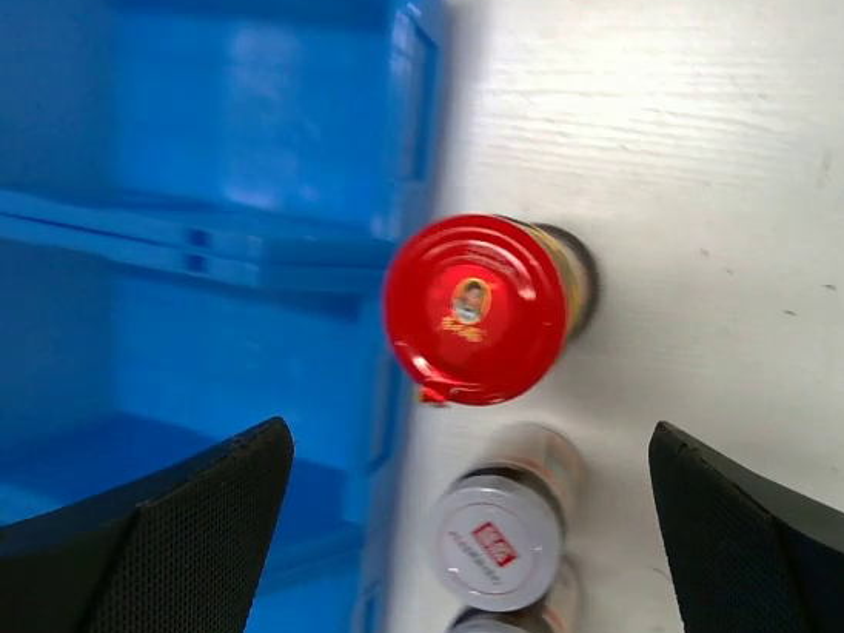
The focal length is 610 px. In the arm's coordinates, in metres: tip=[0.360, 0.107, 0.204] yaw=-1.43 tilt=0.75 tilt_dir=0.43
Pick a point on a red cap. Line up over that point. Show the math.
Red cap: pixel (473, 293)
Spot straight below the gripper: (519, 389)
Gap right in the picture ≈ -0.016 m
Gap up in the picture ≈ 0.032 m
Picture right, in the arm's axes = (cos(yaw), sin(yaw)) = (cos(-1.43), sin(-1.43)) = (0.140, -0.990)
Picture up, in the arm's axes = (-sin(yaw), cos(yaw)) = (0.990, 0.140)
Move = gap right * picture right + gap up * picture up = -0.016 * (0.140, -0.990) + 0.032 * (0.990, 0.140) = (0.029, 0.020) m
Goal = tip + move = (0.360, 0.107) + (0.029, 0.020) = (0.389, 0.127) m
Distance to move = sqrt(0.029^2 + 0.020^2) = 0.035 m
Lined up already (within 0.02 m)? 0.035 >= 0.02, so no
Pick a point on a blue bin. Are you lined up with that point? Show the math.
Blue bin: pixel (217, 157)
Spot straight below the gripper: (519, 389)
Gap right in the picture ≈ -0.218 m
Gap up in the picture ≈ 0.104 m
Picture right, in the arm's axes = (cos(yaw), sin(yaw)) = (cos(-1.43), sin(-1.43)) = (0.140, -0.990)
Picture up, in the arm's axes = (-sin(yaw), cos(yaw)) = (0.990, 0.140)
Move = gap right * picture right + gap up * picture up = -0.218 * (0.140, -0.990) + 0.104 * (0.990, 0.140) = (0.072, 0.230) m
Goal = tip + move = (0.360, 0.107) + (0.072, 0.230) = (0.432, 0.337) m
Distance to move = sqrt(0.072^2 + 0.230^2) = 0.241 m
Lined up (within 0.02 m)? 0.241 >= 0.02, so no
